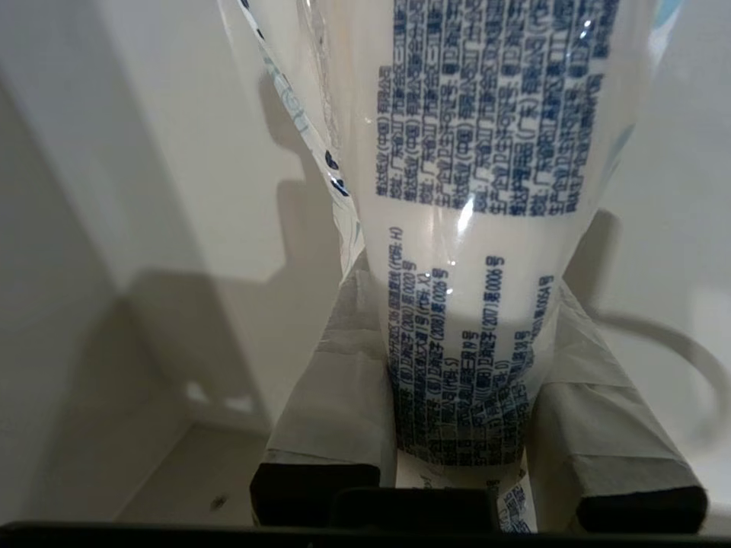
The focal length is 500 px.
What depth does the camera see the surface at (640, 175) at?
0.147 metres
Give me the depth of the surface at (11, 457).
0.204 metres
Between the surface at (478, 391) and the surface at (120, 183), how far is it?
0.191 metres
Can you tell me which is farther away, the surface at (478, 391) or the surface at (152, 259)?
the surface at (152, 259)
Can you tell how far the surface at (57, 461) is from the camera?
0.221 metres
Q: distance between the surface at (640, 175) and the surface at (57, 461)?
0.255 metres
